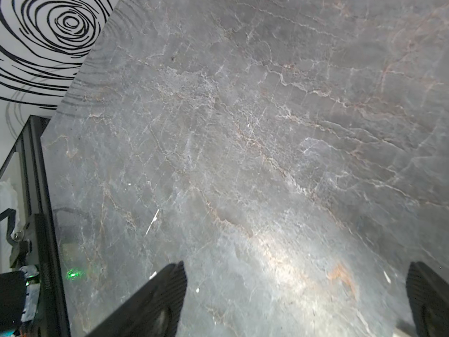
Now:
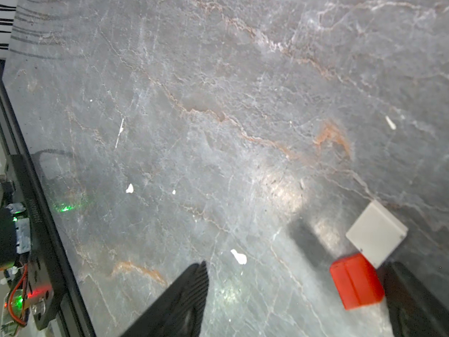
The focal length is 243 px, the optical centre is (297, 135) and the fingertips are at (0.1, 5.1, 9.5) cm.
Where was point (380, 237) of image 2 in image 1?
out of view
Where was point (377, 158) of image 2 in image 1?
[376, 303]
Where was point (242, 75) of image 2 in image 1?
[272, 204]
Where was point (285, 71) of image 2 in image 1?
[308, 212]
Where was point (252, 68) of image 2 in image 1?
[280, 201]
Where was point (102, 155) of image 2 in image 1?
[131, 237]
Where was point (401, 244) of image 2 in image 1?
out of view
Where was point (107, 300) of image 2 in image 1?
out of view
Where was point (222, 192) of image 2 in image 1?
[243, 302]
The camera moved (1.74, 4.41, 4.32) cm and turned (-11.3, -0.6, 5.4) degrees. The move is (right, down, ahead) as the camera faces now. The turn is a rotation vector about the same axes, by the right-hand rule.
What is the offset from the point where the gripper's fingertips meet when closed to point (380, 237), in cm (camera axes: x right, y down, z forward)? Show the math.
In image 1: out of view, so can't triangulate
Estimated depth ≈ 9.7 cm
Right of the camera ≈ 3.3 cm
Down from the camera ≈ 3.8 cm
From the fingertips = (right, down, depth) - fingertips = (3.3, 3.8, 9.7) - (0.1, 5.1, 9.5) = (3.2, -1.3, 0.2) cm
Between the fingers? maybe
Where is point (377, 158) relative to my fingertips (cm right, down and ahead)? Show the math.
In image 1: (376, 303)
Lens distortion: small, but non-square pixels can throw off triangulation
Estimated depth ≈ 10.0 cm
Right of the camera = (x - centre x) × depth / focal length = (377 - 297) × 10.0 / 243 = 3.3 cm
Down from the camera = (y - centre y) × depth / focal length = (158 - 135) × 10.0 / 243 = 0.9 cm
From the fingertips = (right, down, depth) - fingertips = (3.3, 0.9, 10.0) - (0.1, 5.1, 9.5) = (3.2, -4.2, 0.5) cm
Between the fingers? no
